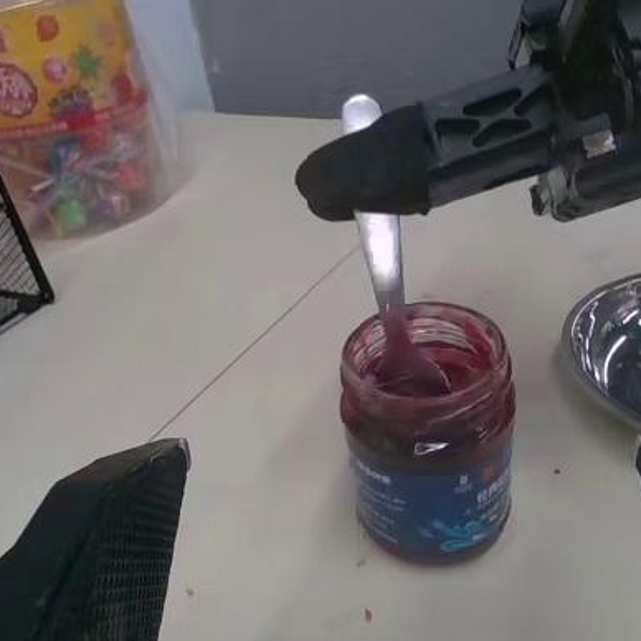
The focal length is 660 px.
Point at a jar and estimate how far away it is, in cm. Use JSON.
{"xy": [428, 455], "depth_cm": 19.9}
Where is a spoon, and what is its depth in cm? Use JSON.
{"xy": [405, 364], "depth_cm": 21.1}
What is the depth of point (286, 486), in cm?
27.5
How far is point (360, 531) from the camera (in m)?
0.252
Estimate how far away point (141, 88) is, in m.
0.505
